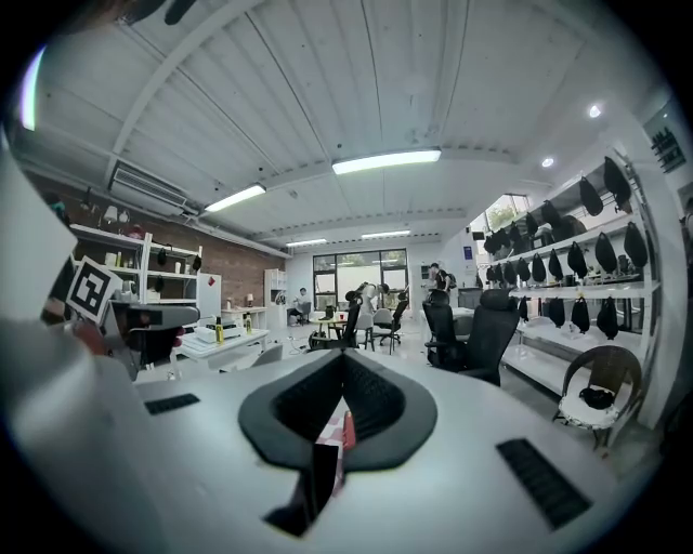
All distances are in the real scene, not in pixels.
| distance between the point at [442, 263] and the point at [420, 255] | 0.70 metres. |
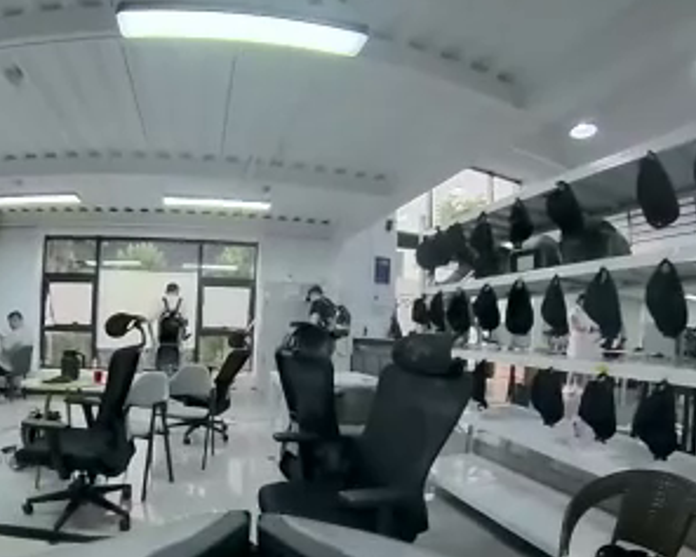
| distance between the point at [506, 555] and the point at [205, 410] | 2.32 metres. |
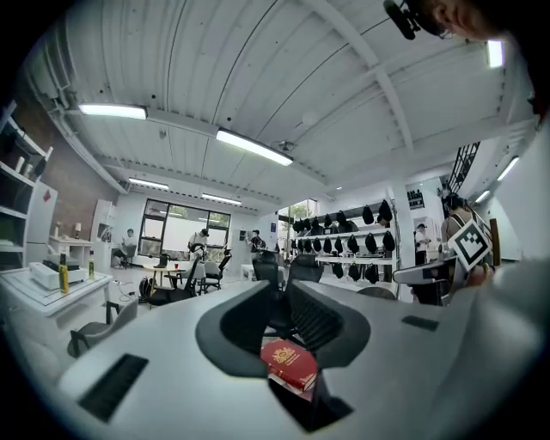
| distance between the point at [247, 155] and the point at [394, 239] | 2.76 metres. |
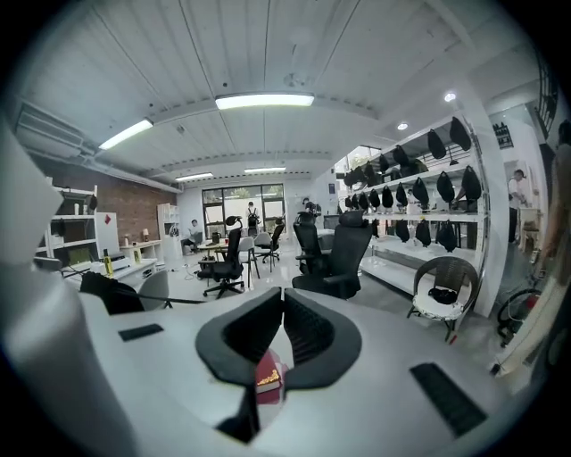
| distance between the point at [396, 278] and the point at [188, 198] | 5.83 metres. |
